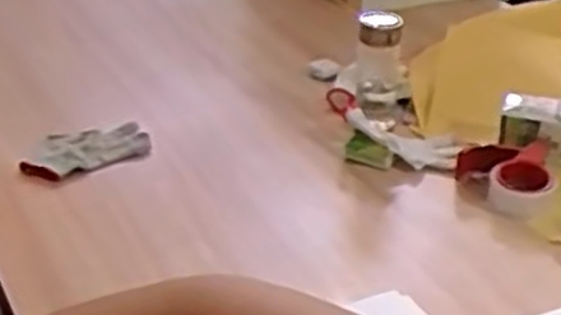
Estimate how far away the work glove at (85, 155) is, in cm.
136.8
